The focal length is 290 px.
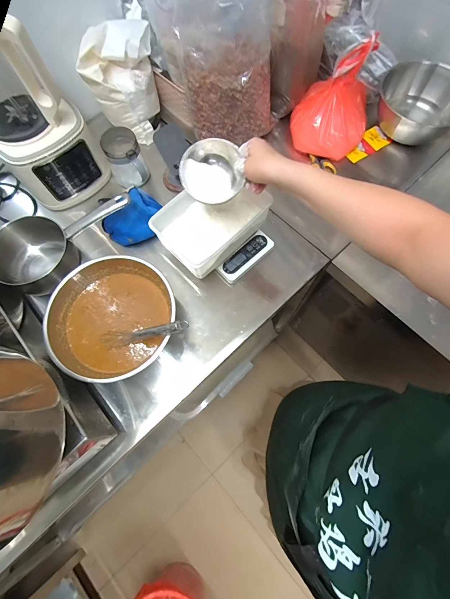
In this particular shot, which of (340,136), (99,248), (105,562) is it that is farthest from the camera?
(105,562)

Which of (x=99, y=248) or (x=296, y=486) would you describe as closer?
(x=296, y=486)

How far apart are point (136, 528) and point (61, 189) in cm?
122.0

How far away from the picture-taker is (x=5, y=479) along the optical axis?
0.37m

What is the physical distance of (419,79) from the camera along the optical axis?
745 millimetres

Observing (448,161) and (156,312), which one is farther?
(448,161)

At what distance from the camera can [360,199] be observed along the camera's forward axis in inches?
14.45

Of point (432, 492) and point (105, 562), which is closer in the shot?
point (432, 492)

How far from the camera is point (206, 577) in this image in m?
1.11

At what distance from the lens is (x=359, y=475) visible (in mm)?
278

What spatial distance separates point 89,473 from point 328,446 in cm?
41.5

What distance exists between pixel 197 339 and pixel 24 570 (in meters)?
1.02

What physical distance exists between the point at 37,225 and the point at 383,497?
2.338ft

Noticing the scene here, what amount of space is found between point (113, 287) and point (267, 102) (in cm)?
56.9

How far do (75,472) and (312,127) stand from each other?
0.88 meters

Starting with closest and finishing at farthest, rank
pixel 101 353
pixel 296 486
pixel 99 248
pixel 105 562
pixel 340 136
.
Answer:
pixel 296 486 < pixel 101 353 < pixel 340 136 < pixel 99 248 < pixel 105 562

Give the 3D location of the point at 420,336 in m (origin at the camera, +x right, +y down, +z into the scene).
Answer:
(0.399, 0.076, 0.587)

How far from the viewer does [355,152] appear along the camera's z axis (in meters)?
0.74

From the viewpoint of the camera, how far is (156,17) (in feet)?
1.99

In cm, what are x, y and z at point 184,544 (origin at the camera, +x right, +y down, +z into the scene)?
(-16.1, 97.3, 114.0)

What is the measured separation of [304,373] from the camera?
137.2 cm

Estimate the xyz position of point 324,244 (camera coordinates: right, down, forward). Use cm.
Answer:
(22.5, -12.4, 65.0)

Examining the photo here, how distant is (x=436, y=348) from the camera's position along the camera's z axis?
57.5 centimetres
